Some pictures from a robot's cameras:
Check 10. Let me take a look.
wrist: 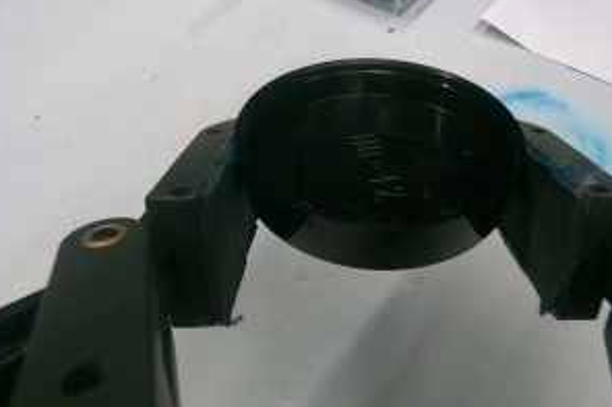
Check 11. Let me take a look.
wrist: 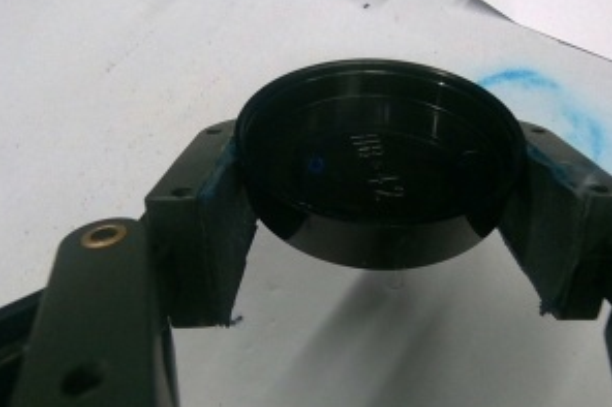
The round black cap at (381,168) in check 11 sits 9.3 centimetres from the camera.
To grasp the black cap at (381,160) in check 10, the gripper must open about 5.3 centimetres.
